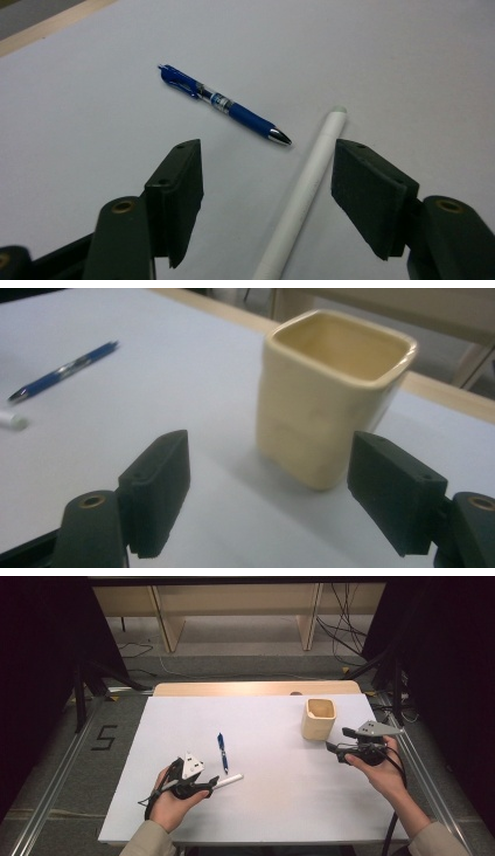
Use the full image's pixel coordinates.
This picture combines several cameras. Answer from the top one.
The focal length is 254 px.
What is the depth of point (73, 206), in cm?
18.0
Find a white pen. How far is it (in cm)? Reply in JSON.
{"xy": [304, 193], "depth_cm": 15.7}
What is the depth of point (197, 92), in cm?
21.6
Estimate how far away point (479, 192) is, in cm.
15.1
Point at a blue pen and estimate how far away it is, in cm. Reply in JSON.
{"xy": [226, 105], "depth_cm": 20.0}
